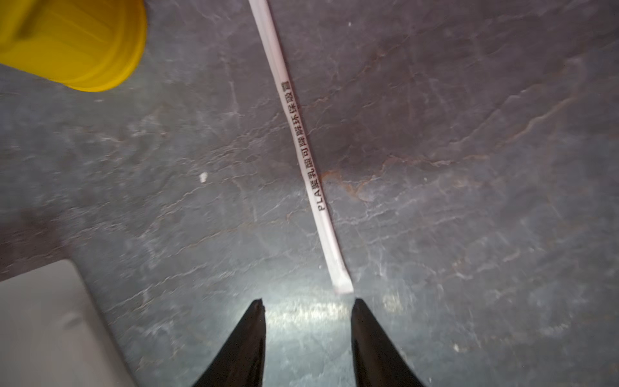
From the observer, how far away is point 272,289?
17.6 centimetres

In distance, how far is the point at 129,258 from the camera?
18.1 centimetres

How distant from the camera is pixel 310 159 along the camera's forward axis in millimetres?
165

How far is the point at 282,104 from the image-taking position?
0.532 feet

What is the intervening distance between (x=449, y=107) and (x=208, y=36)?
0.599ft

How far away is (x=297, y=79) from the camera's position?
0.160 m

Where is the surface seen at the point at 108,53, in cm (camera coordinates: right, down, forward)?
(-13.4, -8.7, 14.6)

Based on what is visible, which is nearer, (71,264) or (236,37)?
(236,37)

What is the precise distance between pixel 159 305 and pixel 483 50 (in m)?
0.309

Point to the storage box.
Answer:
(40,319)

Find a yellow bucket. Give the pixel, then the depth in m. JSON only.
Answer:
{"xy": [77, 43], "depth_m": 0.129}

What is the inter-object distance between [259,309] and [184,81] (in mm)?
162

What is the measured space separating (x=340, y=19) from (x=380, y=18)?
1.08 inches

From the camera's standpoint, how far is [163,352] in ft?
0.615

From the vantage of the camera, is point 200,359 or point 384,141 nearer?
point 384,141

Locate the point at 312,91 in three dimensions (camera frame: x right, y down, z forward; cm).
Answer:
(0.5, -6.8, 16.0)

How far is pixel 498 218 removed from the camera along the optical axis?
6.29 inches

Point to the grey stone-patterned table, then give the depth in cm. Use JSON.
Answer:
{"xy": [468, 200], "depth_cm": 16.0}

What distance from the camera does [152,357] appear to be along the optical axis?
0.189 m
